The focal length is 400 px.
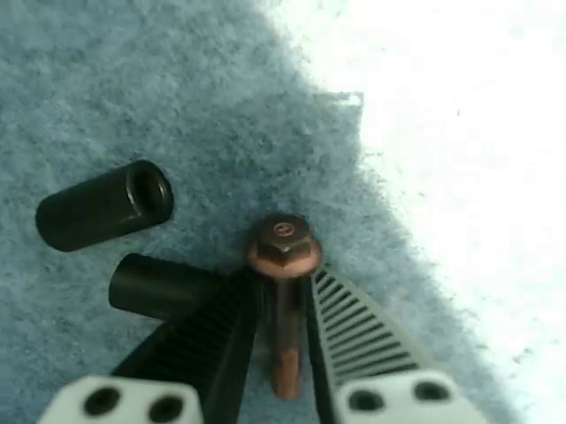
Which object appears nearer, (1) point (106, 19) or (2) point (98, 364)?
(1) point (106, 19)

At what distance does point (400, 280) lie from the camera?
0.376 ft

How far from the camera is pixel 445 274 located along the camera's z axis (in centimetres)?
11.1

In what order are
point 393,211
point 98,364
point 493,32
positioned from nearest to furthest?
point 493,32
point 393,211
point 98,364

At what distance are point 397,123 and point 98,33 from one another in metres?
0.08

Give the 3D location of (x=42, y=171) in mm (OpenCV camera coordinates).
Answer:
(-72, -12, 120)

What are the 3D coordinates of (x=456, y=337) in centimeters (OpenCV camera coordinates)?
(5.2, 3.8, 12.0)

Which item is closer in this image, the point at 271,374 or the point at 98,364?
the point at 271,374

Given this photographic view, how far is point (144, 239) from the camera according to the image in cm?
12.5

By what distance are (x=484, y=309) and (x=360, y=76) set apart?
7.4 cm

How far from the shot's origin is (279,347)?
0.409 feet

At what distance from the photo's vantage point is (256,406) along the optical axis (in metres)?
0.15

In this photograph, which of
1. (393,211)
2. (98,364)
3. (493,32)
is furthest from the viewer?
(98,364)

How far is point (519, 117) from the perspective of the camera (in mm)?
90

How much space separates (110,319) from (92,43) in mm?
93

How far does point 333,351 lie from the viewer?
0.290 feet

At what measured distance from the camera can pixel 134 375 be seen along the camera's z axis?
8.2 centimetres

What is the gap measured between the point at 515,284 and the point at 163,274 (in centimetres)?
10.0

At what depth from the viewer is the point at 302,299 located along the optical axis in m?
0.12

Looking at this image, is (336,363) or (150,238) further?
(150,238)

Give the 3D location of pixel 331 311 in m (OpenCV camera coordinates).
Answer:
(0.012, 0.025, 0.101)

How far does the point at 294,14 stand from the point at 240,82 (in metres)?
0.02

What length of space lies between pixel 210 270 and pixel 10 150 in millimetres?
69
